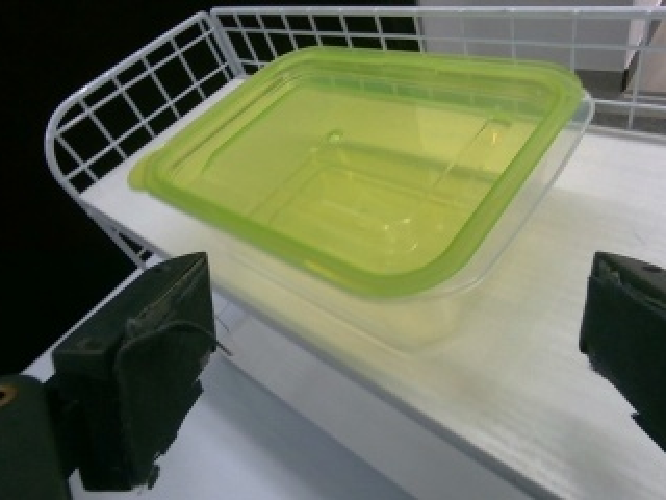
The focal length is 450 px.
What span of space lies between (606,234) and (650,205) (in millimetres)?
21

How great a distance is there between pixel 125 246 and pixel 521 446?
30.7 cm

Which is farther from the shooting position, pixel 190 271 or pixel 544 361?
pixel 544 361

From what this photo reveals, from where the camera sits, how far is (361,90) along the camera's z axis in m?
0.205

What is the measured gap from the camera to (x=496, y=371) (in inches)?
5.42

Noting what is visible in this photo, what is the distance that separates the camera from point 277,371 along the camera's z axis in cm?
38.8

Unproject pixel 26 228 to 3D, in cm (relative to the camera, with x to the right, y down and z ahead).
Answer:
(-48.5, -3.5, 74.2)

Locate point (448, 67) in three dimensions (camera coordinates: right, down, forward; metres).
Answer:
(0.046, -0.071, 0.175)

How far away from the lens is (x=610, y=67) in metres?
1.487

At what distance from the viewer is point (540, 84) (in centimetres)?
15.0

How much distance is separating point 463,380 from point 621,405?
44 mm

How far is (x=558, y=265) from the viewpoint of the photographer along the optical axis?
155mm

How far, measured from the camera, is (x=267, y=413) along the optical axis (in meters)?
0.384

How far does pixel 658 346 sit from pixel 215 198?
15.1 centimetres

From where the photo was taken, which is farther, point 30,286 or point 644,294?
point 30,286

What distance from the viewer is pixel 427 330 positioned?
0.155 meters

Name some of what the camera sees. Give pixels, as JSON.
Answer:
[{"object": "lime-green lid", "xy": [367, 157]}, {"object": "wire rack", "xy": [130, 107]}]
